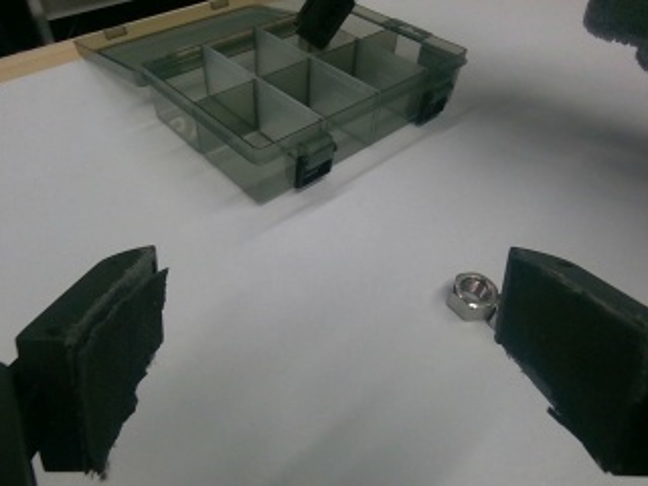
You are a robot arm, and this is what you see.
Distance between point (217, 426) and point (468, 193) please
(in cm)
~20.6 centimeters
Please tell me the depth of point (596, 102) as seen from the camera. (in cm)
~37.7 centimeters
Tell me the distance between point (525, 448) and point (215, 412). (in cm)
~13.0 centimeters
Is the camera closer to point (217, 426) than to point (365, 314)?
yes
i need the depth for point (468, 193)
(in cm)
~28.9 centimeters
